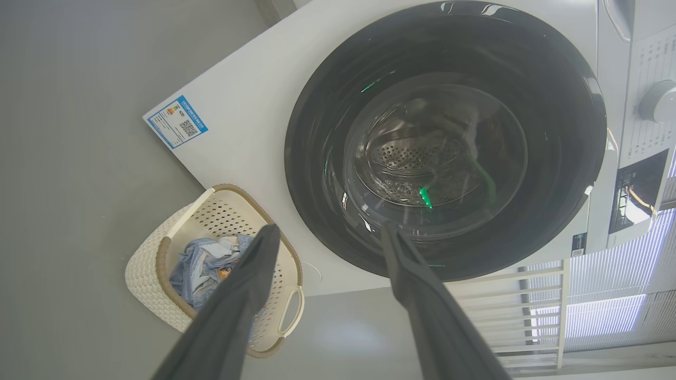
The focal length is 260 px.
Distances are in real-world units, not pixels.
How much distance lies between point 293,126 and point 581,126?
40.2cm

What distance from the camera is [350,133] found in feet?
1.368

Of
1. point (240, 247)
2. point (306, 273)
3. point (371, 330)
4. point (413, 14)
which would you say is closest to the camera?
point (413, 14)

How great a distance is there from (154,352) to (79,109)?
39.6 cm

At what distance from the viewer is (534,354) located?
205.9cm

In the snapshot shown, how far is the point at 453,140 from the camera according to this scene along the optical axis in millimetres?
467

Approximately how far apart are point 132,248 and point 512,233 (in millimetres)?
639

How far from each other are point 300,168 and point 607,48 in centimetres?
44.3

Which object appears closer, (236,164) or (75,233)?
(75,233)

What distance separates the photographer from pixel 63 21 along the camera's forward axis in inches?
15.71

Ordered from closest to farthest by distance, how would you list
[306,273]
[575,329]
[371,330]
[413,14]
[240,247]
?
[413,14], [240,247], [306,273], [371,330], [575,329]

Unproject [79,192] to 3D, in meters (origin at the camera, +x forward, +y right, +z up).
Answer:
(0.368, -0.374, -0.013)

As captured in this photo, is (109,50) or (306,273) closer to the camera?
(109,50)

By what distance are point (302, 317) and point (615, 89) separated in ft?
2.654

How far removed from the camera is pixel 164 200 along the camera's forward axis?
0.482 meters

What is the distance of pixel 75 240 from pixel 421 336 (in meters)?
0.475

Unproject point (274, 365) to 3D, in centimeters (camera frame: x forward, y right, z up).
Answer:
(59.8, -14.3, -42.0)

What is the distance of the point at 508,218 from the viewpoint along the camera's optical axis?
0.456 meters

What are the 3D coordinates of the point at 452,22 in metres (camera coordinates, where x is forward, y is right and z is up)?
(0.296, 0.132, 0.183)

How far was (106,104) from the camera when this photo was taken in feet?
1.420

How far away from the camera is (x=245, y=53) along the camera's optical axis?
369 millimetres

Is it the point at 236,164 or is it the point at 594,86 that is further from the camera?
the point at 236,164

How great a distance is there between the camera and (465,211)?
19.71 inches
